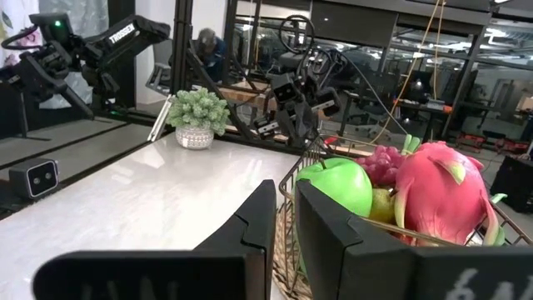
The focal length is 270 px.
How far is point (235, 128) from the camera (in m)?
0.80
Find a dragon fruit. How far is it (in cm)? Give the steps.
Position in the image: (443, 207)
Edge pixels: (396, 193), (486, 193)
Apparent span = 486 − 396 = 90 px
True span ≈ 8.6 cm
Depth = focal length × true span / apparent span = 270 × 8.6 / 90 = 25.8 cm
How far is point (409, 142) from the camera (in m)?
0.44
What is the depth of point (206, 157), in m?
0.64
